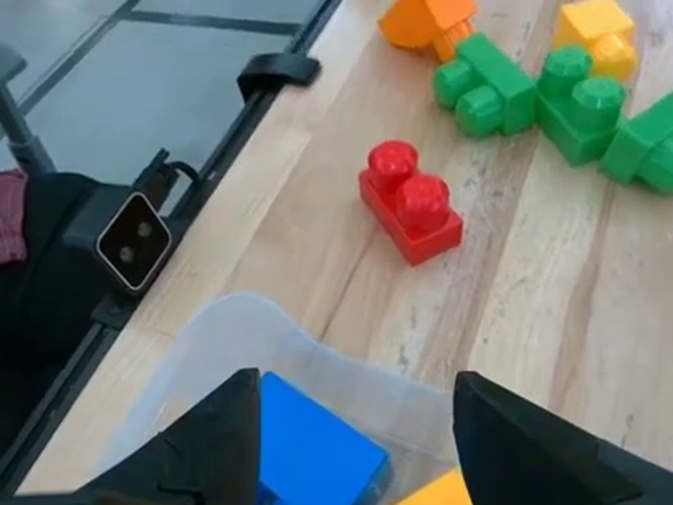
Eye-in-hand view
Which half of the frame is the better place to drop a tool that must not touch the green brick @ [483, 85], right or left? Left.
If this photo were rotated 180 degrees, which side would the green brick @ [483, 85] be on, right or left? Left.
